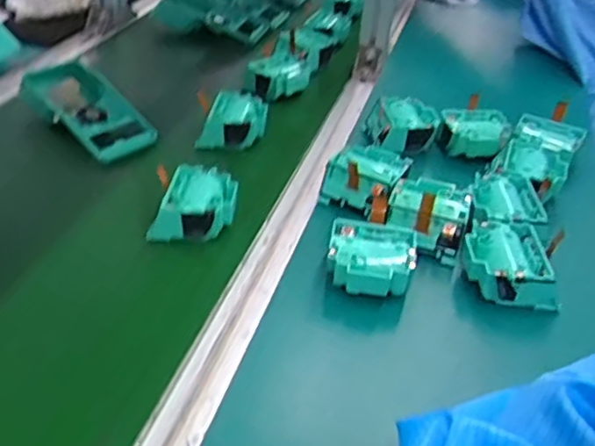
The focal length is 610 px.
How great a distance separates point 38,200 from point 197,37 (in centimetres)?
41.8

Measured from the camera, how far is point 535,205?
58.5 centimetres

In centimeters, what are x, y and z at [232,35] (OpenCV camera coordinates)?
(-10.5, -30.5, 98.7)

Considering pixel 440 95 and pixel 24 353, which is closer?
pixel 24 353

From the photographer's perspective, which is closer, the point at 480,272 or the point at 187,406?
the point at 187,406

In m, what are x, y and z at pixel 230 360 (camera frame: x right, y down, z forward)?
(-0.052, 0.106, 0.468)

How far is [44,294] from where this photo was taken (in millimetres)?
783

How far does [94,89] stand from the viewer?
2.514 ft

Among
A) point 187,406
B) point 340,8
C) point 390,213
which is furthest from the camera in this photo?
point 340,8

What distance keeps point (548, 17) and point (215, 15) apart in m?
0.547

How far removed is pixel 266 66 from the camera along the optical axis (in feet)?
2.731

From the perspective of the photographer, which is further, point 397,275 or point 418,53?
point 418,53

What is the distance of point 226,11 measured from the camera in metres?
1.050

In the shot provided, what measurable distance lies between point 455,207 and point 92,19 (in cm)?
74.2

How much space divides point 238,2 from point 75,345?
627mm

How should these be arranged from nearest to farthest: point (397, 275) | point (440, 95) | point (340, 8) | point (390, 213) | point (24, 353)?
point (397, 275) < point (390, 213) < point (24, 353) < point (440, 95) < point (340, 8)

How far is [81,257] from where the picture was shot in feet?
2.557

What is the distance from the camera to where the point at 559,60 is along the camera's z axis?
1003mm

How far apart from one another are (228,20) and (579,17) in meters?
0.562

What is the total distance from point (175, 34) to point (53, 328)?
0.526 m

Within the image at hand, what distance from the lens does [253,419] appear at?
713mm

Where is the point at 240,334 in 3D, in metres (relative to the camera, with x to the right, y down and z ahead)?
(-0.046, 0.090, 0.490)

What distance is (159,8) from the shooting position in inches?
39.98
